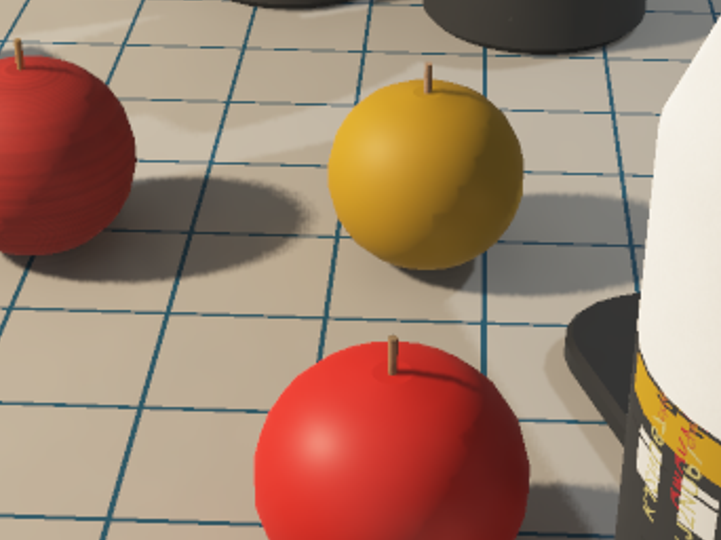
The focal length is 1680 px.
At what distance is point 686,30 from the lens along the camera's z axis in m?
0.74

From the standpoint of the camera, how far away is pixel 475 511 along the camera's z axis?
1.305ft

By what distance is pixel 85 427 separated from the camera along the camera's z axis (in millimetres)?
497

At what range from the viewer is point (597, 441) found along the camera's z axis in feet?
1.61

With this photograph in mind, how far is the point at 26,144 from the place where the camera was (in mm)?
539
